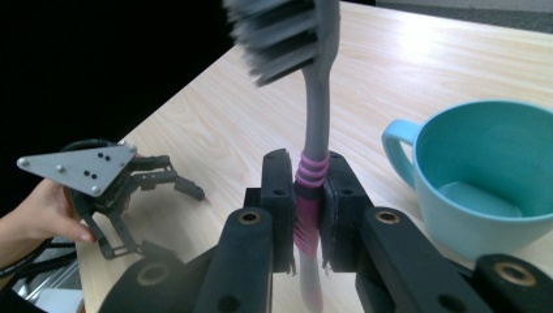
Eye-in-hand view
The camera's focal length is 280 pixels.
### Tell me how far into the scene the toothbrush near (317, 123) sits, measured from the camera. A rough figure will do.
8 cm

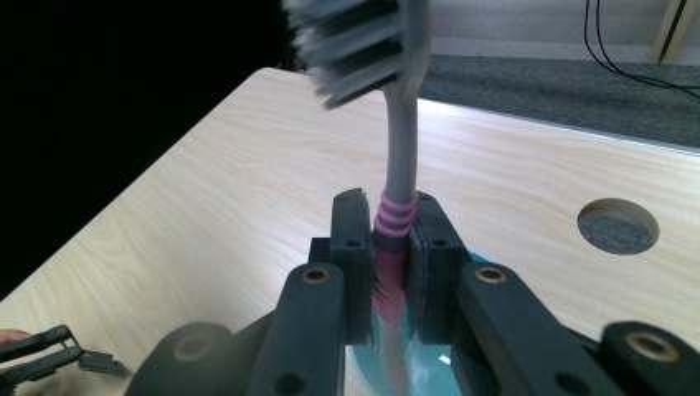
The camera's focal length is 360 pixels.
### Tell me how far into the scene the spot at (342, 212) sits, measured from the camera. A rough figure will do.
9 cm

